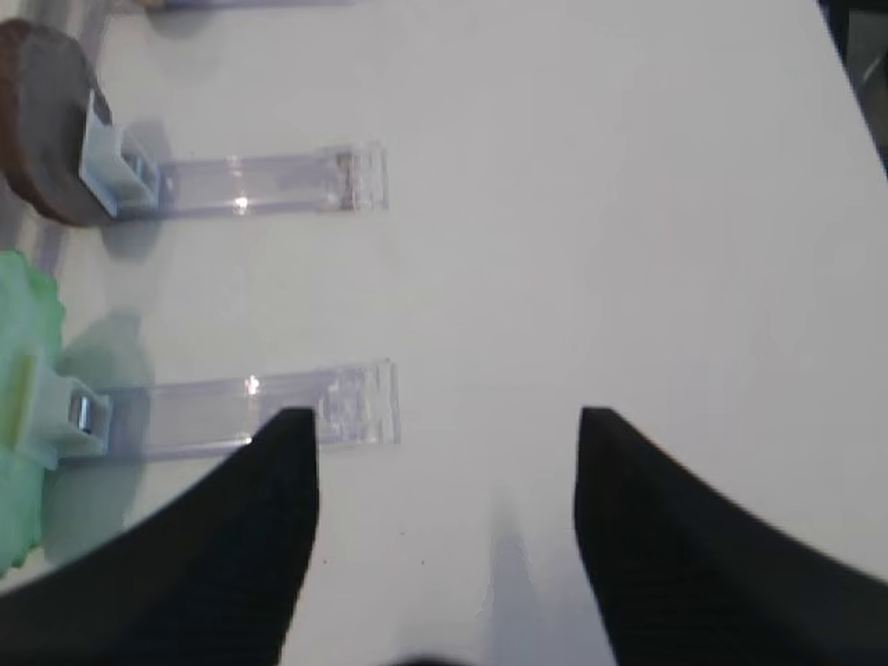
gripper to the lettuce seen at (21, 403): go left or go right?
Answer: left
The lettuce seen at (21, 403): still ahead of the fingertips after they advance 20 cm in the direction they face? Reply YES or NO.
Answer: NO
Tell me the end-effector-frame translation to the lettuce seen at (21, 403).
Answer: left 16.5 cm, then down 6.3 cm, then forward 13.2 cm
